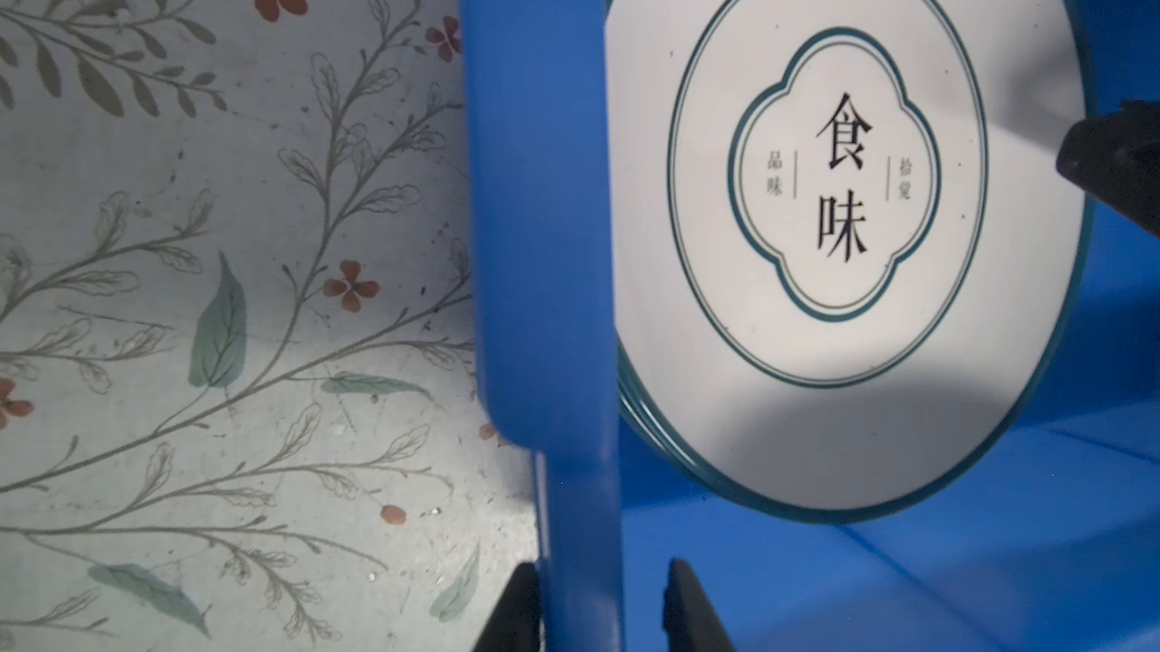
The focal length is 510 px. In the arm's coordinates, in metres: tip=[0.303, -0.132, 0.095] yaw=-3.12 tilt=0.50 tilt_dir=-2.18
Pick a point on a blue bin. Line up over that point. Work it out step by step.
Blue bin: at (1130, 531)
Spot straight below the gripper: (593, 594)
Gap right in the image ≈ 0.188 m
Gap up in the image ≈ -0.024 m, ignoring height (the point only appears above the landing spot because of the viewpoint)
Image right, in the arm's axes = (cos(yaw), sin(yaw)) = (cos(-3.12), sin(-3.12)) = (-1.000, -0.022)
Image up, in the arm's axes = (-sin(yaw), cos(yaw)) = (0.022, -1.000)
Move = gap right · image right + gap up · image up = 0.188 · (-1.000, -0.022) + (-0.024) · (0.022, -1.000) = (-0.189, 0.020) m
Goal = tip + move = (0.303, -0.132) + (-0.189, 0.020) = (0.114, -0.112) m
Length of the move = √((-0.189)² + 0.020²) = 0.190 m
Lined up before moving (within 0.02 m)? 0.190 ≥ 0.02, so no
